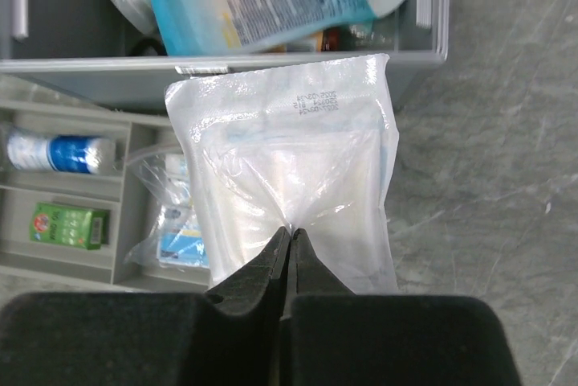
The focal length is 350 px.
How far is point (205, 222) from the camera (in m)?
0.156
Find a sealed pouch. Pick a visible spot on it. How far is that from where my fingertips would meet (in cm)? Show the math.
Where the fingertips would meet: at (291, 235), depth ≈ 14.9 cm
Sealed pouch: at (295, 161), depth ≈ 14.3 cm
Ahead = object depth - fingertip depth = 14.3 - 14.9 = -0.6 cm
Right of the fingertips ≈ 0.2 cm
Down from the fingertips ≈ -3.1 cm
Total distance = √(ahead² + right² + down²) = √((-0.6)² + 0.2² + (-3.1)²) = 3.2 cm
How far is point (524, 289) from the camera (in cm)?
28.2
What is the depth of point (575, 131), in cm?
27.8
